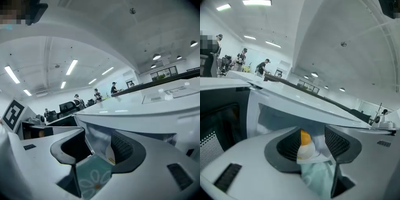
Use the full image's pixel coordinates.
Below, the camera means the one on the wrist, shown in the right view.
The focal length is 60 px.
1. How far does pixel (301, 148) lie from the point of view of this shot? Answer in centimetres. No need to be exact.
Roughly 21 centimetres
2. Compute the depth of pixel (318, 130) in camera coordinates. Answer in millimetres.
Roughly 337 millimetres
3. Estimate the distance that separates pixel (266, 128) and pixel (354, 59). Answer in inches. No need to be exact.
Roughly 121 inches
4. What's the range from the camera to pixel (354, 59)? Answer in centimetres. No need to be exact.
Roughly 155 centimetres
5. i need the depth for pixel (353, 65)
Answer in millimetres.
Roughly 1857 millimetres
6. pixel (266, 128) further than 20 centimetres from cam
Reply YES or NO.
YES
